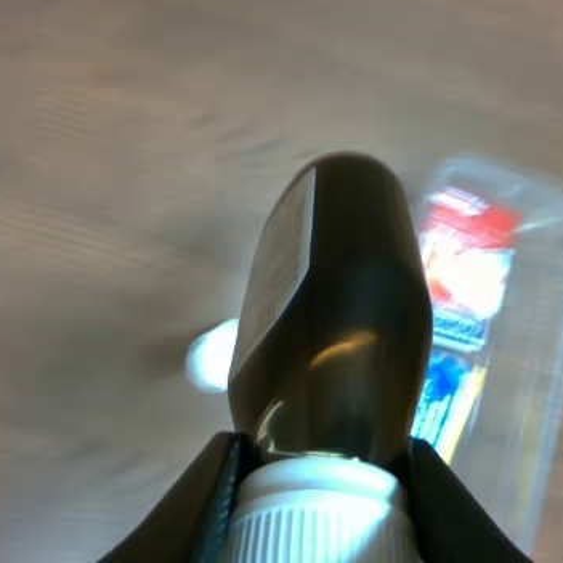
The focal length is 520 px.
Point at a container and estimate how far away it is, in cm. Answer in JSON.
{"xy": [507, 228], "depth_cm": 48.0}
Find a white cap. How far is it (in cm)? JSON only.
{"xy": [319, 514], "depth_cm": 7.2}
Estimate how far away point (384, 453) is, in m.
0.08
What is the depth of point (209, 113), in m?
0.43
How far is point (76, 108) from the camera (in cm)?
41.3
